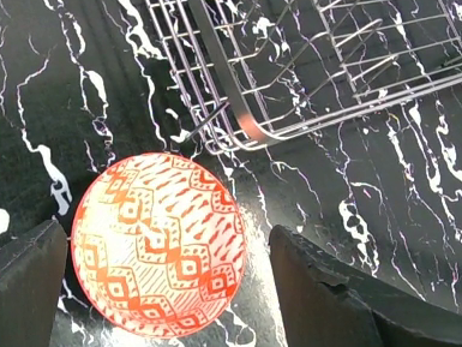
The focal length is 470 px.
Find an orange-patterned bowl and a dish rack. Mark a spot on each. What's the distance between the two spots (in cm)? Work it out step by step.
Orange-patterned bowl: pixel (159, 244), depth ≈ 34.0 cm
Dish rack: pixel (309, 9), depth ≈ 47.7 cm
Difference across the image ≈ 26.6 cm
Depth difference = 47.7 - 34.0 = 13.7 cm
Total distance = √(difference across the image² + depth difference²) = √(26.6² + 13.7²) = 29.9 cm
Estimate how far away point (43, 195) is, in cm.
32.9
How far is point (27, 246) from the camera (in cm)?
11.8
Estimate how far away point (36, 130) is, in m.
0.338
